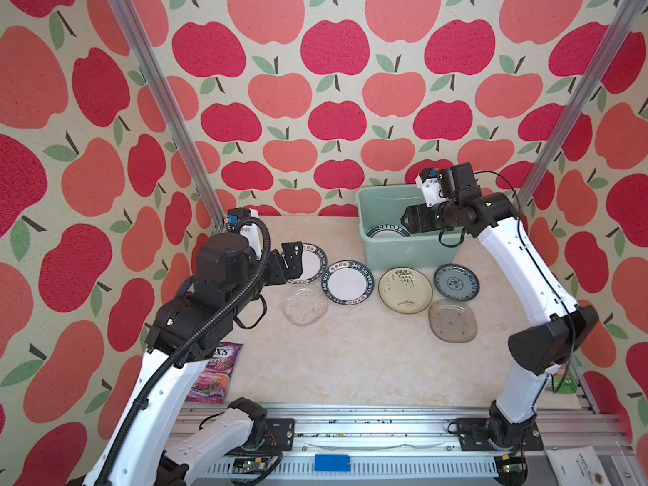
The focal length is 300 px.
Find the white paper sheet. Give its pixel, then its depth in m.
(575, 466), 0.698 m
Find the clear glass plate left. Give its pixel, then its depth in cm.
(308, 303), 99.1 cm
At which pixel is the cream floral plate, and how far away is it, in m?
(406, 291), 1.016 m
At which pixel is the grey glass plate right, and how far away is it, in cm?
(450, 319), 95.5 cm
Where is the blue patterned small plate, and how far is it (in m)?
(455, 281), 1.042 m
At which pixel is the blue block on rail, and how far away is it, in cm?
(338, 462), 72.4 cm
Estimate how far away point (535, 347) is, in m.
0.483
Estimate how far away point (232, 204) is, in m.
1.240
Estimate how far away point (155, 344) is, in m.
0.387
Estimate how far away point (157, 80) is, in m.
0.840
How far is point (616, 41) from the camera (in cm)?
76.2
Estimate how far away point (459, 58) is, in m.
0.846
